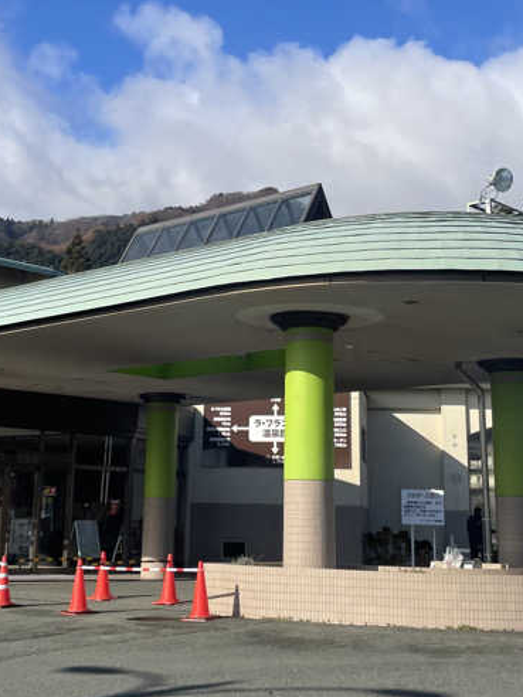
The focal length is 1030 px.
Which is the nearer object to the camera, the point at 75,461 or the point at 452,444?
the point at 75,461

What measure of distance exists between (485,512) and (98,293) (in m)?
12.9

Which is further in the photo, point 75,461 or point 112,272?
point 75,461

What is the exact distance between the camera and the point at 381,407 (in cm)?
3600

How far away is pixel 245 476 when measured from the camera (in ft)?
113

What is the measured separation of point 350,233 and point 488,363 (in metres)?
8.47

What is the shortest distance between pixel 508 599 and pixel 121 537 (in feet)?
56.6

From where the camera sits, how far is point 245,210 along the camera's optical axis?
995 inches

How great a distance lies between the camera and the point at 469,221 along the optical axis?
50.3ft

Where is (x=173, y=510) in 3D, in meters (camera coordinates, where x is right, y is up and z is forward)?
(-2.53, -4.62, 30.19)

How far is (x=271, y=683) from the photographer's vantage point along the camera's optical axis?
10.8m

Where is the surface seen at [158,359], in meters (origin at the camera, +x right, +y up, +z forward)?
(-2.36, -0.22, 23.56)

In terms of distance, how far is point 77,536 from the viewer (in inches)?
1154

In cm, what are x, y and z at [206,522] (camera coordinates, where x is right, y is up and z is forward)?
(-183, -567, 3472)

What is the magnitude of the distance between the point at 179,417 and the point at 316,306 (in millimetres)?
16536

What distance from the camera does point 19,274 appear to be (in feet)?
106

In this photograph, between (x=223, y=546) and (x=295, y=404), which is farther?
(x=223, y=546)

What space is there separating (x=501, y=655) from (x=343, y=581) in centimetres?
355

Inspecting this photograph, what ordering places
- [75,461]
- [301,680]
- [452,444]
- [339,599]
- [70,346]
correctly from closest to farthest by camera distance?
[301,680] → [339,599] → [70,346] → [75,461] → [452,444]

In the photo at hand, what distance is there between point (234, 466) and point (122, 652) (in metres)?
22.3

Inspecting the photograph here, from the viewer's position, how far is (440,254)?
48.5ft

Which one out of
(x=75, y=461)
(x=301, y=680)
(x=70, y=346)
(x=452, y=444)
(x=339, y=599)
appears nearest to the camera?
(x=301, y=680)

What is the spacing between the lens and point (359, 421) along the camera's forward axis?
113 ft
